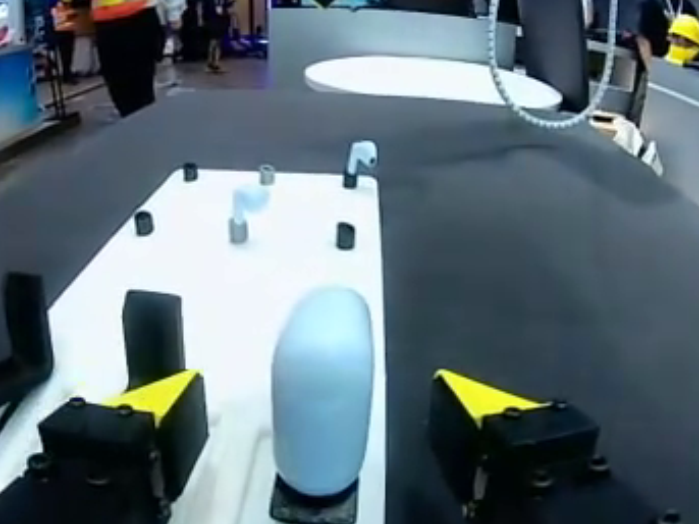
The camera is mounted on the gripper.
Measured from the camera, the case seen at column 323, row 351 is 8.9 centimetres away.
Measured from the camera, the point at column 217, row 268 is 20.8 centimetres away.
Measured from the camera, the point at column 653, row 343 is 17.1 centimetres away.
Measured from the camera, the point at column 184, row 96 is 59.7 centimetres away.
Measured from the camera, the point at column 9, row 7 is 204.4 centimetres away.
